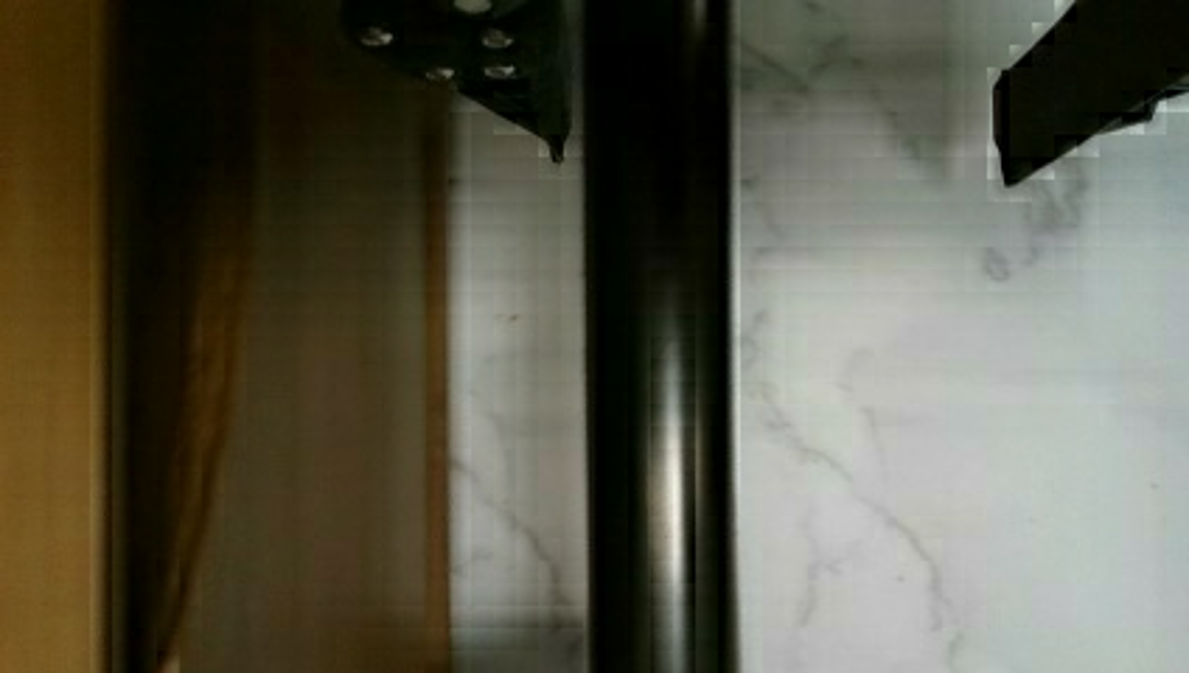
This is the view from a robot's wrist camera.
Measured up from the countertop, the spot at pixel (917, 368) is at 0 cm.
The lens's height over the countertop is 20 cm.
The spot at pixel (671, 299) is 8 cm above the countertop.
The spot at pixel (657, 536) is 9 cm above the countertop.
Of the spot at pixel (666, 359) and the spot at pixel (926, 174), the spot at pixel (926, 174) is lower.
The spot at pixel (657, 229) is 8 cm above the countertop.
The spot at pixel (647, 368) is 9 cm above the countertop.
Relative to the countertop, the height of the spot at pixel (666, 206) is 8 cm.
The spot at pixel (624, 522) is 8 cm above the countertop.
